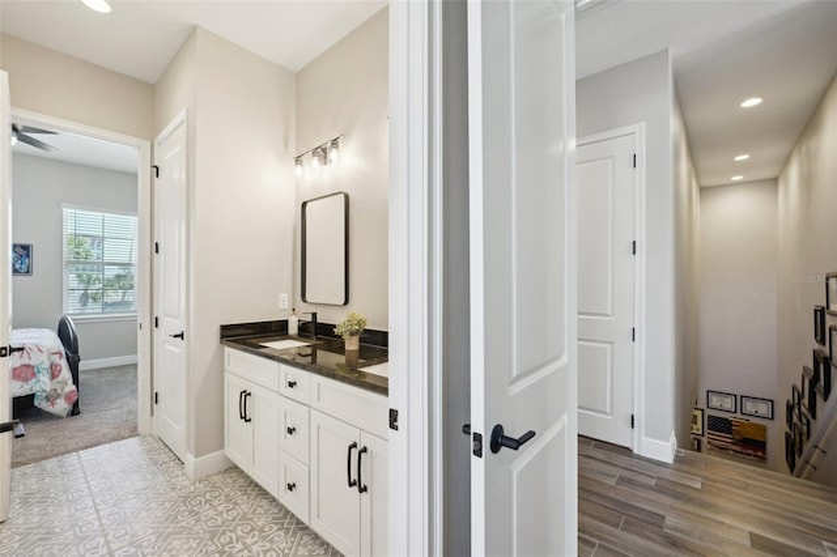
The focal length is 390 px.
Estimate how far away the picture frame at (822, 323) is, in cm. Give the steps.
Edge pixels: (823, 305), (823, 345)
Physical size ≈ 33.0 cm
Size in pixels = 345 - 305 = 40 px
Distance from the camera = focal length × physical size / size in pixels = 390 × 33.0 / 40 = 321.8 cm
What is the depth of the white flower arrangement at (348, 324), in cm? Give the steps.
Edge pixels: (362, 315), (340, 337)
Physical size ≈ 16.3 cm
Size in pixels = √((362 - 340)² + (337 - 315)²) = 31 px
Distance from the camera = focal length × physical size / size in pixels = 390 × 16.3 / 31 = 205.1 cm
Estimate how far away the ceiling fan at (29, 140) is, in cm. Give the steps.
Edge pixels: (11, 124), (57, 134)
Physical size ≈ 41.0 cm
Size in pixels = √((57 - 11)² + (134 - 124)²) = 47 px
Distance from the camera = focal length × physical size / size in pixels = 390 × 41.0 / 47 = 340.2 cm
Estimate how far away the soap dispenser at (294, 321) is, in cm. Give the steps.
Edge pixels: (293, 307), (292, 336)
Physical size ≈ 20.5 cm
Size in pixels = √((293 - 292)² + (336 - 307)²) = 29 px
Distance from the camera = focal length × physical size / size in pixels = 390 × 20.5 / 29 = 275.7 cm
